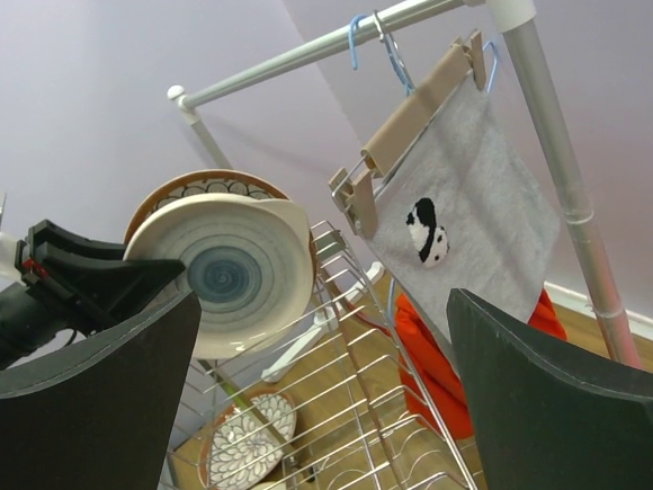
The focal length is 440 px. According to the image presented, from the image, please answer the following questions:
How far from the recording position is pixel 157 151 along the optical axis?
818mm

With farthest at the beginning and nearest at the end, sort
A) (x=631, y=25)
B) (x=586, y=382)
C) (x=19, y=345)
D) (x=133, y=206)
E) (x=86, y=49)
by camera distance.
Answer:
(x=133, y=206) → (x=86, y=49) → (x=631, y=25) → (x=19, y=345) → (x=586, y=382)

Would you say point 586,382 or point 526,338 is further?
point 526,338

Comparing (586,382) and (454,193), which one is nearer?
(586,382)

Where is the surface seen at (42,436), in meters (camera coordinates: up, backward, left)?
(-0.031, -0.073, 0.047)

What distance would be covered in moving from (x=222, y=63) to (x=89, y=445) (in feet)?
2.802

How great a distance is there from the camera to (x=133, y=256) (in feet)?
1.350

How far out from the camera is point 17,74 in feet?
2.293

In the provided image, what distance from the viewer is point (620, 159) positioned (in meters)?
0.515

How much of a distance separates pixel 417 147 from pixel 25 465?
36.7 cm

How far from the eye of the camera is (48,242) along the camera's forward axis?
1.293 ft

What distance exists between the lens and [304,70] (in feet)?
3.012

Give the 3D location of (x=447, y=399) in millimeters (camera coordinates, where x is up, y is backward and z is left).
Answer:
(-174, -493, -136)

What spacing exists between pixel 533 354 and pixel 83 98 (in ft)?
2.760

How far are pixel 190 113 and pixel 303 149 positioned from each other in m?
0.278

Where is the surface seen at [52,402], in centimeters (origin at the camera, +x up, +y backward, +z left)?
(-2.7, -7.6, 4.7)

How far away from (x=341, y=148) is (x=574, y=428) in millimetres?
958

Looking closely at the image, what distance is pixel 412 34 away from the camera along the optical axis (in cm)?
65.8

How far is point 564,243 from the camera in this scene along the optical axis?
27.11 inches

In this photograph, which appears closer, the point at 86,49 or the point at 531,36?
the point at 531,36

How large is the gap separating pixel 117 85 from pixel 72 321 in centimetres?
52.7

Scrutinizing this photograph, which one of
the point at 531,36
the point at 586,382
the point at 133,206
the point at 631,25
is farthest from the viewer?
the point at 133,206

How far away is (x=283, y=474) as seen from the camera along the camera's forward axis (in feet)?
2.395
